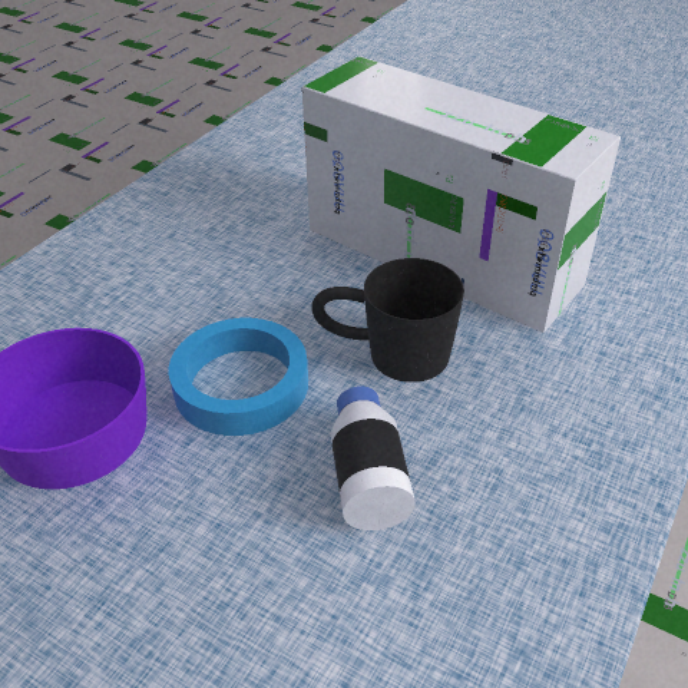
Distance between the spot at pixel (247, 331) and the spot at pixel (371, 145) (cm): 18.3 centimetres
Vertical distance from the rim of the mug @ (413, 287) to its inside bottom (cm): 5.9 centimetres
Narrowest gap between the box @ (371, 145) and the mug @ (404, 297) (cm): 4.8 centimetres
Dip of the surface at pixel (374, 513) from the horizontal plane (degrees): 90°
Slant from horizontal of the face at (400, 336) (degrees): 86°
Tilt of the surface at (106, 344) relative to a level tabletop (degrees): 83°
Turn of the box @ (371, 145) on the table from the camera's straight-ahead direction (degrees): 51°
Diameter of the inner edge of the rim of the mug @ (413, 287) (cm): 7.2 centimetres
